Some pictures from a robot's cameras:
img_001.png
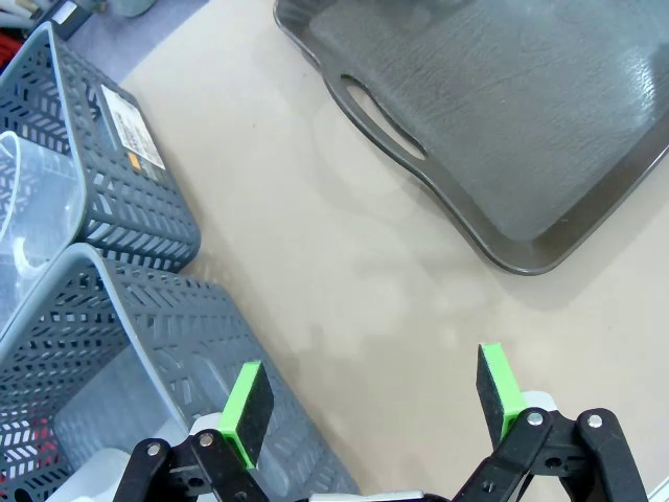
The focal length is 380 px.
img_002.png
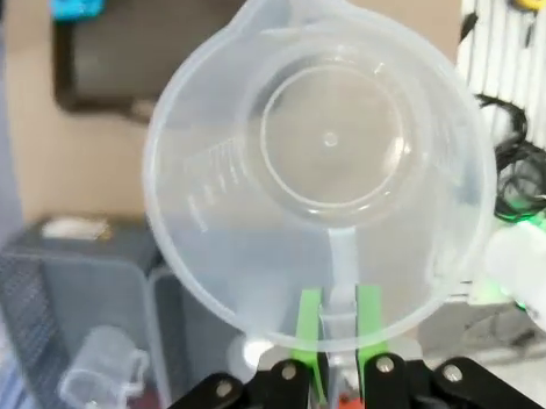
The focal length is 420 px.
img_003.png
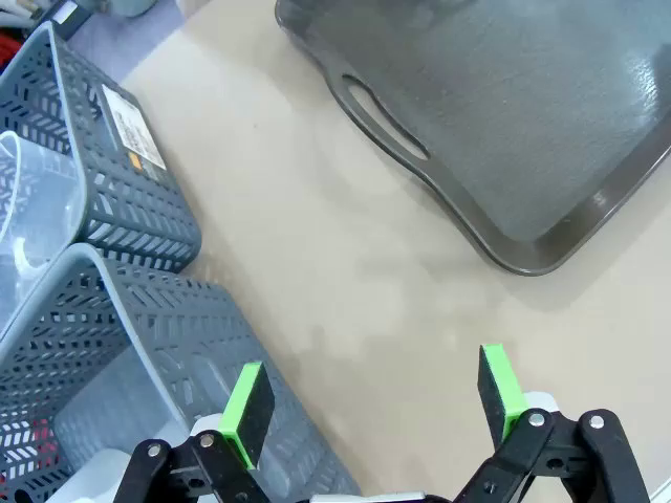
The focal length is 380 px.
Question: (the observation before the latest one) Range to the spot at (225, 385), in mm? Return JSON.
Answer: {"value_mm": 103}

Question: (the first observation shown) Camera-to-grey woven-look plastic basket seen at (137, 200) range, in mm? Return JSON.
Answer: {"value_mm": 209}

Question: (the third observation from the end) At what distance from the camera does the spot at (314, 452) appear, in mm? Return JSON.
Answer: {"value_mm": 217}

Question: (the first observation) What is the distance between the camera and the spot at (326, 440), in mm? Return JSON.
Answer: {"value_mm": 244}

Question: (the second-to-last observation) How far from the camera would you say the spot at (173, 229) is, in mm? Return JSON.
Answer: {"value_mm": 121}

